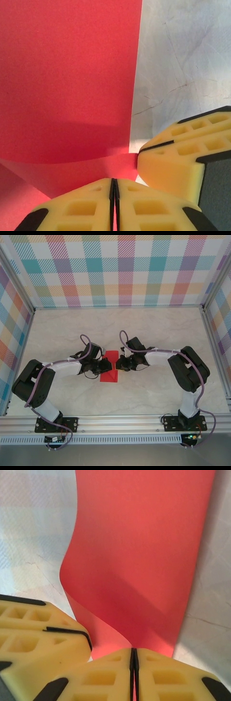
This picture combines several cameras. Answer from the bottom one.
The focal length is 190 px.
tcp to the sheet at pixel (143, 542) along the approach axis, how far 1.1 in
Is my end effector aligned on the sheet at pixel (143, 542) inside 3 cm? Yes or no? no
